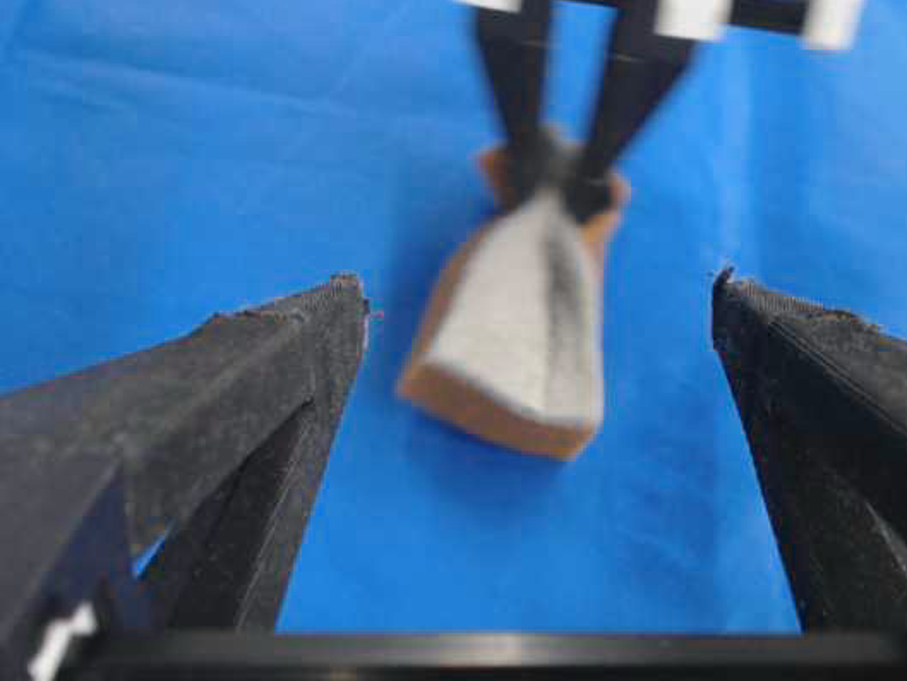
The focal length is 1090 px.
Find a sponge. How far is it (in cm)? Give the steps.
Location: (504, 362)
Edge pixels: (495, 440), (523, 204)
Apparent span = sqrt((523 - 495)**2 + (440 - 204)**2) = 238 px
Actual span ~ 6.7 cm
Depth = focal length * actual span / apparent span = 1090 * 6.7 / 238 = 30.7 cm
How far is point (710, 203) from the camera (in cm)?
38.2
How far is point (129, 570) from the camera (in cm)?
9.2
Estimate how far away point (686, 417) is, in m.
0.34
